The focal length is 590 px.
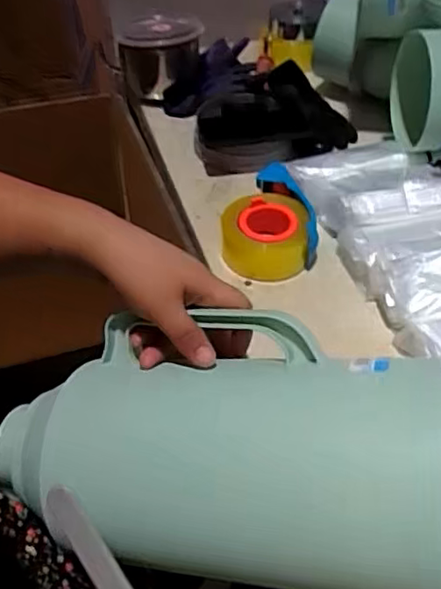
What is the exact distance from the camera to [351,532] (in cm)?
36.6

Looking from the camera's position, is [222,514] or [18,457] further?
[18,457]

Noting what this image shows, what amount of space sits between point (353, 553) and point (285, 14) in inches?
37.88

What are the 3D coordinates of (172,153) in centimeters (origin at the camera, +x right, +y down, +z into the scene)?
(-7.6, -22.3, 93.0)

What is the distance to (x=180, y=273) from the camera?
1.386 feet

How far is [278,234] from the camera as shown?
0.706m

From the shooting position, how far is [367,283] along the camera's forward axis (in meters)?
0.697

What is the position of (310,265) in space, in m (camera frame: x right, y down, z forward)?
(0.113, -0.037, 0.746)

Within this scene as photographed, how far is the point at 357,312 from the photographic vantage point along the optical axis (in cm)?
71.0

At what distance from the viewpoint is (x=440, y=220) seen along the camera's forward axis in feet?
2.416

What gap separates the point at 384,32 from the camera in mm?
822

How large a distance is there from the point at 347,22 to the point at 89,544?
0.823 m

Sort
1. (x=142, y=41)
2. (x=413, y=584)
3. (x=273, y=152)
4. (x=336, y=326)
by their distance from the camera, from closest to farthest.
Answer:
(x=413, y=584)
(x=336, y=326)
(x=273, y=152)
(x=142, y=41)

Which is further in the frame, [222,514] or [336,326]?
[336,326]

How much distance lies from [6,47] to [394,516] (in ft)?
4.690

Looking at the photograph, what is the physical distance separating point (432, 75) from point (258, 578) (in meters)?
0.639

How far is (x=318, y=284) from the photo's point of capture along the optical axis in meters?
0.763

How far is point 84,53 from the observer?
58.21 inches

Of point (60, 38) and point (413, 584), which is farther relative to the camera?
point (60, 38)

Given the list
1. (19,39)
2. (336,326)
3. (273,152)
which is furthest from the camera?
(19,39)

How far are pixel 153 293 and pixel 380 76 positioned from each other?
755 millimetres

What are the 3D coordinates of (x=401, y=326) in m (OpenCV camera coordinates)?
(0.196, 0.035, 0.647)

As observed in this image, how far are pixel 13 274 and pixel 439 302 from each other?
443mm
